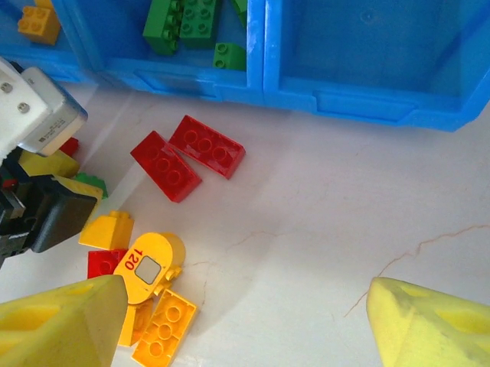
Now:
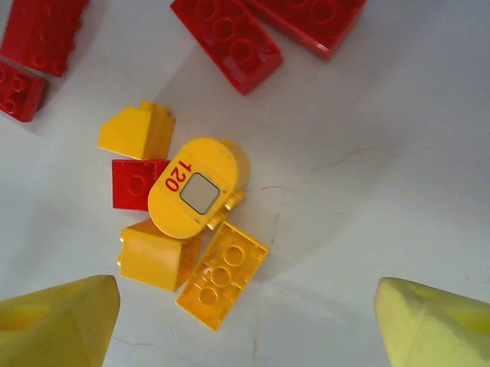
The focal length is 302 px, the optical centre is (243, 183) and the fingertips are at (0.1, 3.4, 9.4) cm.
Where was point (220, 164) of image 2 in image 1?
[161, 249]
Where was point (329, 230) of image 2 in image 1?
[241, 290]
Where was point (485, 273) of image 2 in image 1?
[343, 310]
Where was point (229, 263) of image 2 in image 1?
[170, 320]
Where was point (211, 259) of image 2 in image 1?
[158, 319]
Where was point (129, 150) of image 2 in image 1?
[100, 243]
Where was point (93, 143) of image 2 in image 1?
[75, 240]
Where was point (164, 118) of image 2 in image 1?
[125, 220]
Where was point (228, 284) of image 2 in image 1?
[170, 337]
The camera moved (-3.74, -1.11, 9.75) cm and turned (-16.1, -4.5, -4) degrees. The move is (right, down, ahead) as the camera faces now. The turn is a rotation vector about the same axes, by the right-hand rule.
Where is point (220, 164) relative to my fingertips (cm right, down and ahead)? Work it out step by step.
In image 1: (161, 249)
Lens distortion: small
With the camera's turn undone = (161, 249) rotated by (16.1, 4.5, 4) degrees = (186, 158)
Shift in x = 186 - 220 = -34 px
Pixels from centre = 186 - 243 = -57 px
Depth = (focal length · move right - pixels from centre · move ahead) / shift = (302 · (-3.74) - (-57) · 9.75) / (-34) = (-1129.48 - (-555.75)) / (-34) = -573.73 / (-34) = 16.9 cm
Right of the camera = (x - centre x) · depth / focal length = (220 - 243) · 16.9 / 302 = -1.3 cm
Down from the camera = (y - centre y) · depth / focal length = (164 - 183) · 16.9 / 302 = -1.1 cm
From the fingertips = (right, down, depth) - fingertips = (-1.3, -1.1, 16.9) - (0.1, 3.4, 9.4) = (-1.4, -4.5, 7.5) cm
Would the fingertips close on that exact spot? no
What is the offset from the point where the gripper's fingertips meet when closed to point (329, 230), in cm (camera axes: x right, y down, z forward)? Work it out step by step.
In image 1: (241, 290)
Lens distortion: small
With the camera's turn undone = (241, 290) rotated by (16.1, 4.5, 4) degrees = (260, 202)
Shift in x = 260 - 329 = -69 px
Pixels from centre = 260 - 243 = 17 px
Depth = (focal length · move right - pixels from centre · move ahead) / shift = (302 · (-3.74) - 17 · 9.75) / (-69) = (-1129.48 - 165.75) / (-69) = -1295.23 / (-69) = 18.8 cm
Right of the camera = (x - centre x) · depth / focal length = (329 - 243) · 18.8 / 302 = 5.4 cm
Down from the camera = (y - centre y) · depth / focal length = (230 - 183) · 18.8 / 302 = 2.9 cm
From the fingertips = (right, down, depth) - fingertips = (5.4, 2.9, 18.8) - (0.1, 3.4, 9.4) = (5.3, -0.5, 9.4) cm
Would the fingertips close on that exact spot? no
